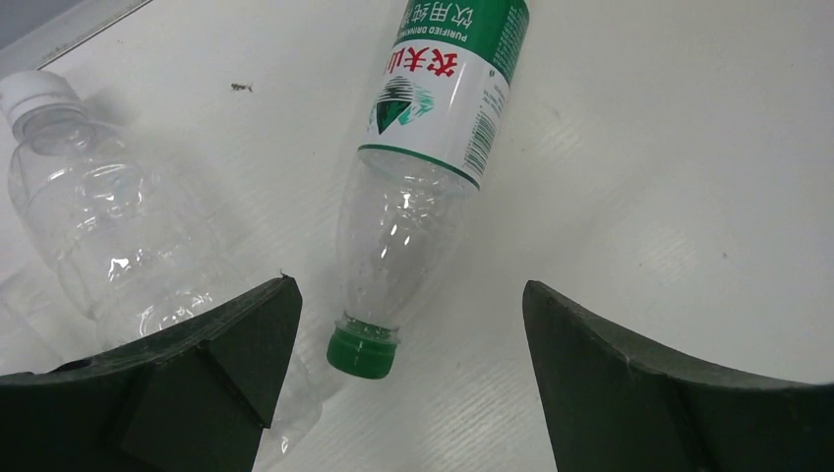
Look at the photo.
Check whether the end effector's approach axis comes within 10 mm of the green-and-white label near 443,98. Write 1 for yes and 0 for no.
0

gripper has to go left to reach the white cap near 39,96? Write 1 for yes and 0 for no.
1

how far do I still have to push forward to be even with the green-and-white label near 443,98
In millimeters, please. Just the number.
83

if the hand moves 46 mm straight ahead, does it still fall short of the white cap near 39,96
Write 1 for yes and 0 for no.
1

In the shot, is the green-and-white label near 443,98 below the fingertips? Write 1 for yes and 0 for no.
0

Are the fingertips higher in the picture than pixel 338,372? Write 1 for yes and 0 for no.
1

